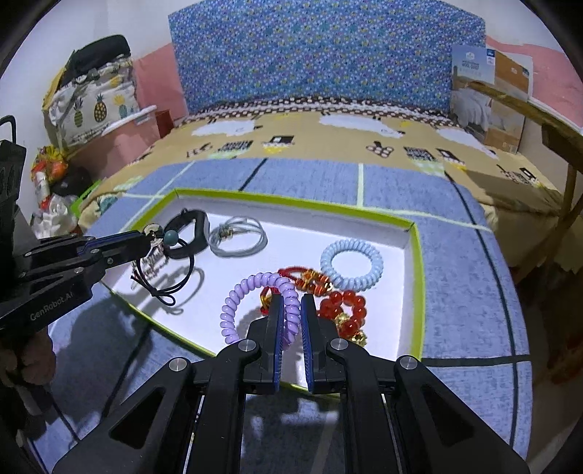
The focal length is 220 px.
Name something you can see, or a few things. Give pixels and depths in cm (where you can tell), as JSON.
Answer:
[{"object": "pale blue spiral tie", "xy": [351, 264]}, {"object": "blue mat", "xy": [470, 291], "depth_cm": 15.0}, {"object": "black band", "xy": [192, 226]}, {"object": "grey hair tie", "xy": [237, 237]}, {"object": "teal bead", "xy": [171, 237], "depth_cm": 16.9}, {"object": "purple spiral hair tie", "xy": [253, 284]}]

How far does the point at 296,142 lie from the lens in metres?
0.610

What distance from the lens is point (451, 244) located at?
192 mm

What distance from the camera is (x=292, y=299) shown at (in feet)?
0.414

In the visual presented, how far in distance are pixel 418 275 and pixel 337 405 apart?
0.105 m

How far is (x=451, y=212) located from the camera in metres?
0.229

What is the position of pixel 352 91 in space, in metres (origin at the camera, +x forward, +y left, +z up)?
(1.021, -0.355, 0.868)

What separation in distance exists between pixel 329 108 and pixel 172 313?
1.123m

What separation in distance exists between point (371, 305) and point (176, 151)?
0.781 m

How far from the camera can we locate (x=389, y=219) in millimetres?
184

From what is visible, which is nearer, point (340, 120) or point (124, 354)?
point (124, 354)

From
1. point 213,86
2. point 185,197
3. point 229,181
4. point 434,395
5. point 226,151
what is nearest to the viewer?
point 434,395

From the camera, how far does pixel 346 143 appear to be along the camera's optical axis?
58.9 centimetres

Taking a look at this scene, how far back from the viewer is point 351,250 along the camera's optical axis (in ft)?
0.644

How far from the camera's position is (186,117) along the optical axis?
1.160 meters

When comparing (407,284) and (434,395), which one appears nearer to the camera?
(434,395)

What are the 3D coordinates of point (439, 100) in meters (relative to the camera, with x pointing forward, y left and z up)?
(0.901, -0.888, 0.858)

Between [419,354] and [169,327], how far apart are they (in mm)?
177
